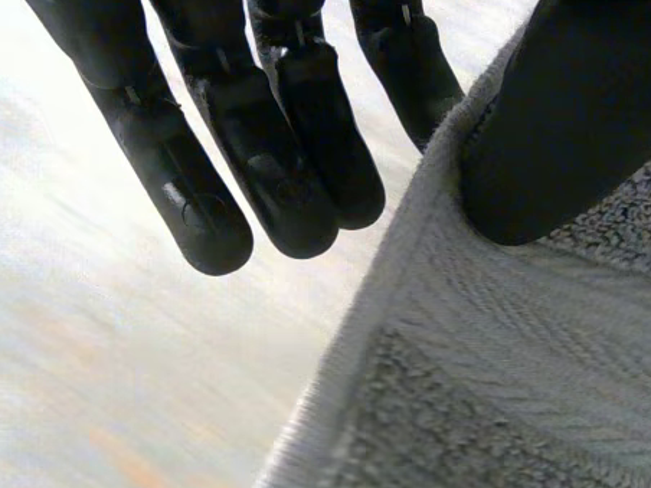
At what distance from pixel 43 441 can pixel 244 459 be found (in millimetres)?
193

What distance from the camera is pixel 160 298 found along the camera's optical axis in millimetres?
576

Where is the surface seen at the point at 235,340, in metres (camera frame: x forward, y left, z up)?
(0.544, 0.085, -0.092)

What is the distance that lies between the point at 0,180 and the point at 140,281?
0.744 ft

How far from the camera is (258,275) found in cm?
56.7

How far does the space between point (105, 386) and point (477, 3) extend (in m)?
0.582

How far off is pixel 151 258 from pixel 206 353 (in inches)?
4.82

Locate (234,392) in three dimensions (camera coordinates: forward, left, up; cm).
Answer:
(52.3, 8.4, -13.7)

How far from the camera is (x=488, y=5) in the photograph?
65.7 centimetres

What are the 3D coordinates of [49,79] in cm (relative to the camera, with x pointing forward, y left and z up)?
(71.6, 33.4, 19.9)

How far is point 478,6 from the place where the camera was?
0.659 m

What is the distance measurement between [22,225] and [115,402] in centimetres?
23.7

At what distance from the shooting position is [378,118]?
0.620 meters

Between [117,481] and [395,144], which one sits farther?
[395,144]

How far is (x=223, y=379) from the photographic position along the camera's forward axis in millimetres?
530

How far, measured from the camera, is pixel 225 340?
0.545 meters

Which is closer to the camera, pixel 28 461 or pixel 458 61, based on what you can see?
pixel 28 461

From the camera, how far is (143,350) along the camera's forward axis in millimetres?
556

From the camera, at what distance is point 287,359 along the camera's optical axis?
1.729ft

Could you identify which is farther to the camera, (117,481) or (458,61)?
(458,61)
